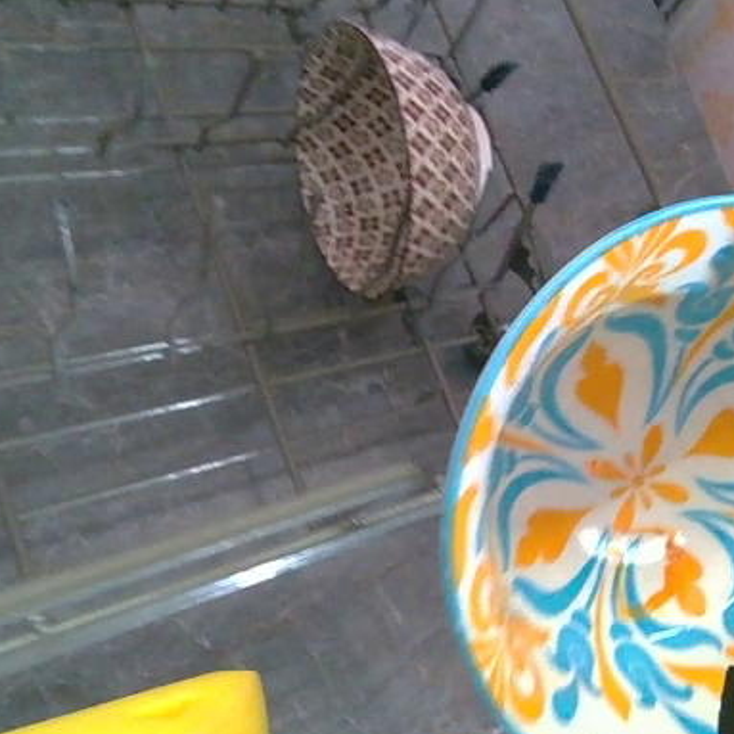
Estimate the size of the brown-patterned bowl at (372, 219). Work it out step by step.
Real size ≈ 9.6 cm
Edge pixels: (376, 36), (410, 279)
Apparent size = √((410 - 376)² + (279 - 36)²) = 245 px
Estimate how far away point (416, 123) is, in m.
0.294
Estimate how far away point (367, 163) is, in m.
0.385
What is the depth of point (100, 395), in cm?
34.1
